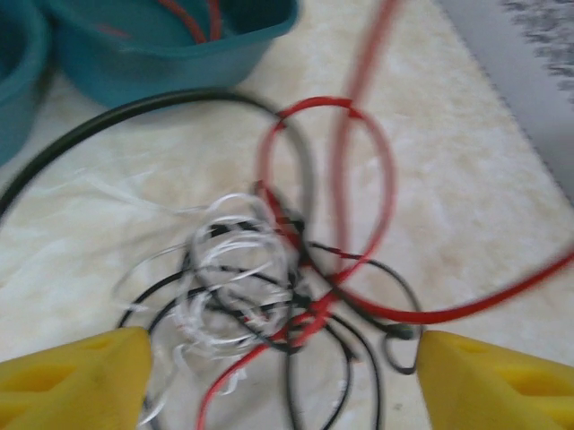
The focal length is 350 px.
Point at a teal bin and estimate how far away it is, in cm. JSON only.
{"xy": [126, 51], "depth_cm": 15.6}
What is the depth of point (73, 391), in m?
0.062
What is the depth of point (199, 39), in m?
0.262
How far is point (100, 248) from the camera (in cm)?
18.3
